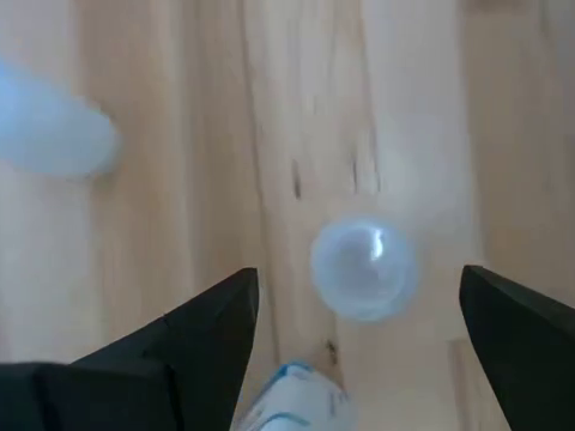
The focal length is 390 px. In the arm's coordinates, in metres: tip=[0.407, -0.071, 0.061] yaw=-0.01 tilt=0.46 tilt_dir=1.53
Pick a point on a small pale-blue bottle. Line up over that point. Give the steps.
Small pale-blue bottle: pixel (364, 268)
Going straight down, the gripper lands at: (342, 273)
Gap right in the image ≈ 0.010 m
Gap up in the image ≈ 0.002 m
Image right, in the arm's axes = (cos(yaw), sin(yaw)) = (cos(-0.01), sin(-0.01)) = (1.000, -0.010)
Image up, in the arm's axes = (-sin(yaw), cos(yaw)) = (0.010, 1.000)
Move = gap right * image right + gap up * image up = 0.010 * (1.000, -0.010) + 0.002 * (0.010, 1.000) = (0.010, 0.002) m
Target = tip + move = (0.407, -0.071) + (0.010, 0.002) = (0.417, -0.069) m
Distance to move = sqrt(0.010^2 + 0.002^2) = 0.010 m
Lined up before moving (within 0.02 m)? 0.010 < 0.02, so yes
